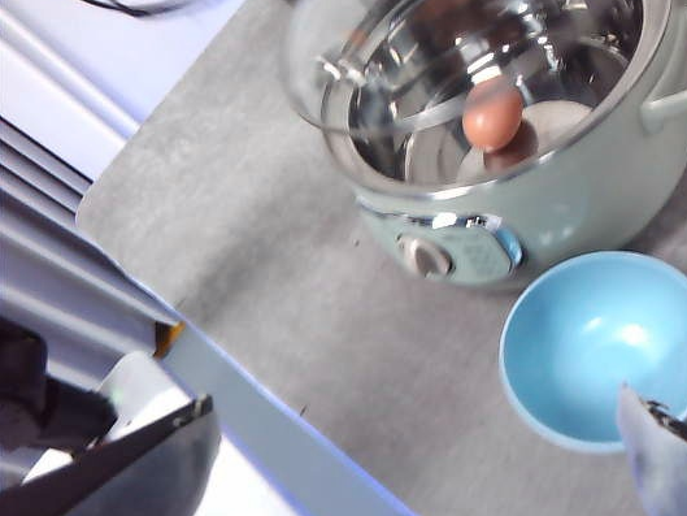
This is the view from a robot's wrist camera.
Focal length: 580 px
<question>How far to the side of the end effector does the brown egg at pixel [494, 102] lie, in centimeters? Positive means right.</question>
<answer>5.0</answer>
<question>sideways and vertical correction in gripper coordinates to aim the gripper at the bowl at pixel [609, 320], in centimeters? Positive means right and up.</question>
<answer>(12.2, -8.0)</answer>
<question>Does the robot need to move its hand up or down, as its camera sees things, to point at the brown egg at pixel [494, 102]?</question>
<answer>up</answer>
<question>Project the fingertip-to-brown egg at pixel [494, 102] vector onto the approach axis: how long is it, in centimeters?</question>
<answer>32.5</answer>
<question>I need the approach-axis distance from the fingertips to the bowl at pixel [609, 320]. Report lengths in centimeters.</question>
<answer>23.9</answer>
